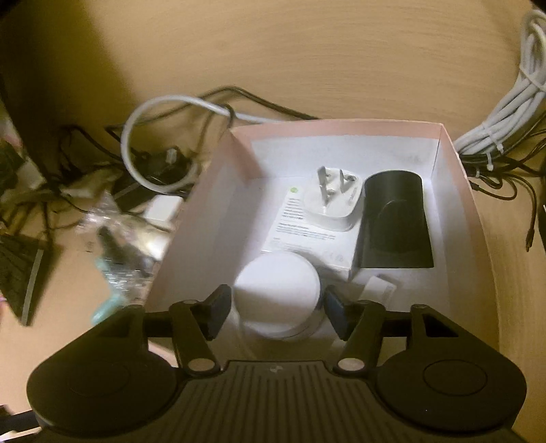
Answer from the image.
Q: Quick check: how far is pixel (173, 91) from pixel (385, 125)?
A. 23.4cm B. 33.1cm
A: A
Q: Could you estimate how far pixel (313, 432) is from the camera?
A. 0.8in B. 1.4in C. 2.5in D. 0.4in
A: B
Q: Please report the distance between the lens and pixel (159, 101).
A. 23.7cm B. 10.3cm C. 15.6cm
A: A
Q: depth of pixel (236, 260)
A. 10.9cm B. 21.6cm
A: B
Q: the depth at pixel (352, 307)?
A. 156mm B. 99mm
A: B
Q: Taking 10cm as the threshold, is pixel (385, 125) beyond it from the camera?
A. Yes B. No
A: A
